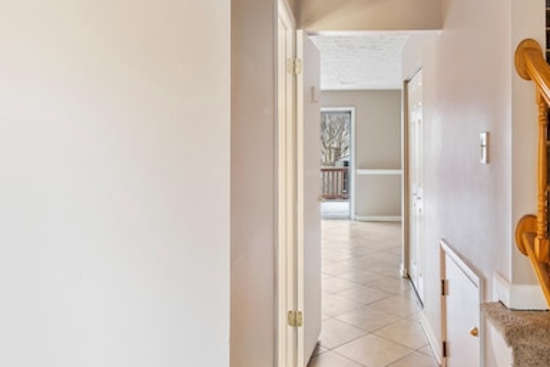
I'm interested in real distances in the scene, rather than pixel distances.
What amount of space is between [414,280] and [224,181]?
10.6 feet

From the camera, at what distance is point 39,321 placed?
1.28 metres

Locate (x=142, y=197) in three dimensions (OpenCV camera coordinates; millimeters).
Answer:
(-356, 33, 1186)

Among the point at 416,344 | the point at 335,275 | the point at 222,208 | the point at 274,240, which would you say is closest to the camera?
the point at 222,208

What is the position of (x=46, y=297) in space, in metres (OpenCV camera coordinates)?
(-0.62, 0.31, 1.27)

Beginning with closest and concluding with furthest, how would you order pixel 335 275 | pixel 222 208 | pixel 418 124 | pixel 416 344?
pixel 222 208 < pixel 416 344 < pixel 418 124 < pixel 335 275

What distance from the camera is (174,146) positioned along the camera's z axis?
1.16 metres

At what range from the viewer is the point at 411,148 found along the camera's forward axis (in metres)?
3.77

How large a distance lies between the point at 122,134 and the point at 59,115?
0.64ft

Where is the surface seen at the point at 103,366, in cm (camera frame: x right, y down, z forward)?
(-46, 50, 124)

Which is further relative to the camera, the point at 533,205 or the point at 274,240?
the point at 274,240

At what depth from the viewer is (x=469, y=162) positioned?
5.95 ft

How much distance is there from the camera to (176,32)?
1131 millimetres

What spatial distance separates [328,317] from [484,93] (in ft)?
7.71

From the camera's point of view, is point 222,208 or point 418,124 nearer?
point 222,208

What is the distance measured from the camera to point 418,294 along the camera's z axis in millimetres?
3525

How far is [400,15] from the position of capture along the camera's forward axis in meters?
2.36

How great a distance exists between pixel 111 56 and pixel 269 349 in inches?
50.6

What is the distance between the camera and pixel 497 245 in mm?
1468

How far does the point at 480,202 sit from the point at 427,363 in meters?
1.36

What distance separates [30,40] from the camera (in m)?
1.22

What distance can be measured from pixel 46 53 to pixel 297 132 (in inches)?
54.3
